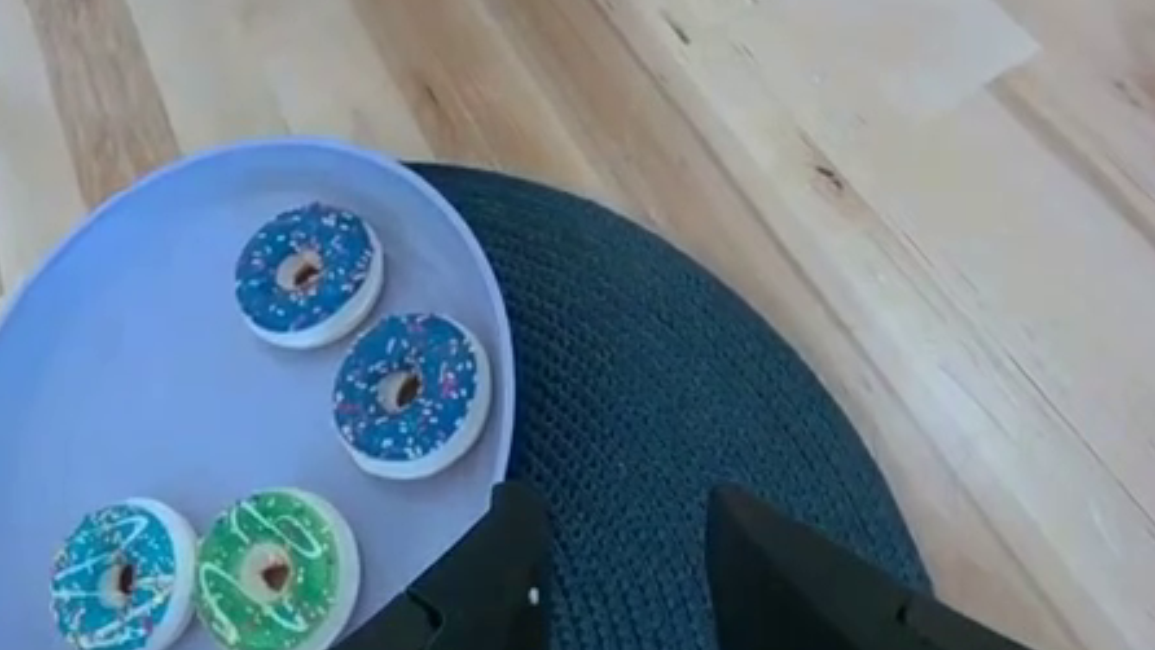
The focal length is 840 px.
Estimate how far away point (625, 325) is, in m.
0.251
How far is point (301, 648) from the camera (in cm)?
22.5
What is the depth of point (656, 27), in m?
0.288
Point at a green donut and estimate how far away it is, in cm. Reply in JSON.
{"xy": [278, 571], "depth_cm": 23.3}
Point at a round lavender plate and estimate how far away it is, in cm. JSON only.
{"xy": [128, 402], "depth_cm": 28.4}
